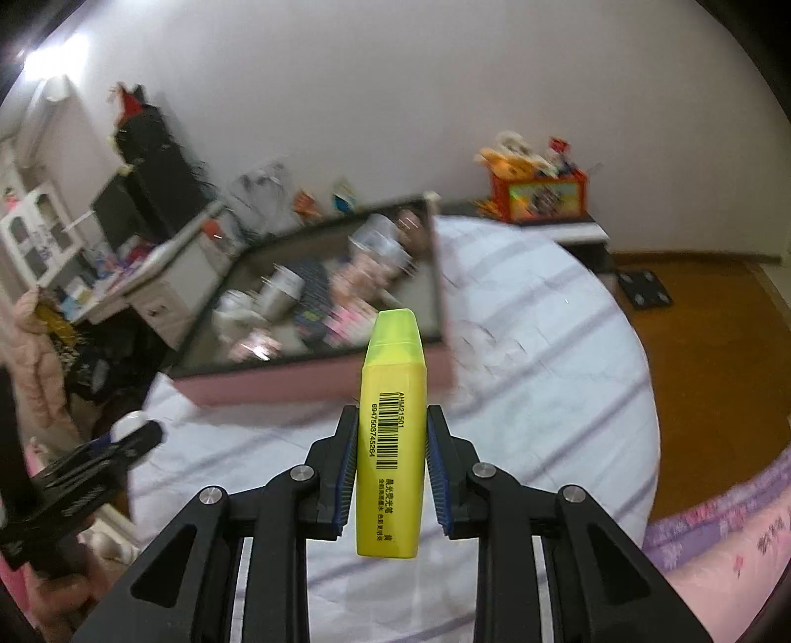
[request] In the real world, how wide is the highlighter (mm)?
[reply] 23 millimeters
